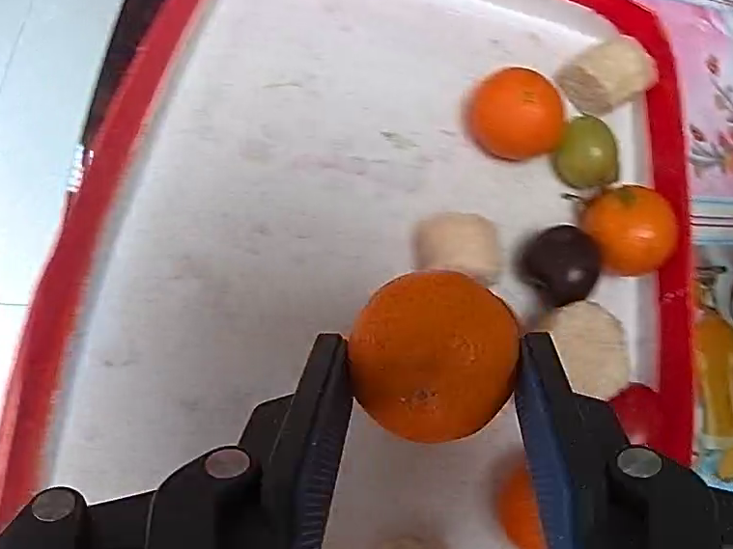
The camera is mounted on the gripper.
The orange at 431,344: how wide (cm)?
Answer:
It measures about 3.2 centimeters.
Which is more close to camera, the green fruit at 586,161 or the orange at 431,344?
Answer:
The orange is in front.
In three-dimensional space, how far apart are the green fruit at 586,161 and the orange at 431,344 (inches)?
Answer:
Looks like 5.3 inches.
